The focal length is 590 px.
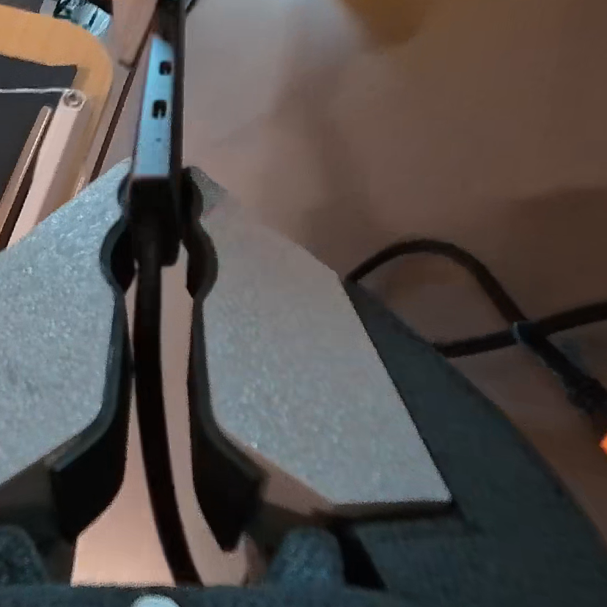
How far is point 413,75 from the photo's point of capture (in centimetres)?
26.4

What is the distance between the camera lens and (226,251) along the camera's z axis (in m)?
0.102

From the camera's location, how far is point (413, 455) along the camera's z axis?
0.077 m

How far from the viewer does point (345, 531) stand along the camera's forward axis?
6.9cm

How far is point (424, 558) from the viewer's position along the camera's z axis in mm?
67

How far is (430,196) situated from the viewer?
23.4 centimetres
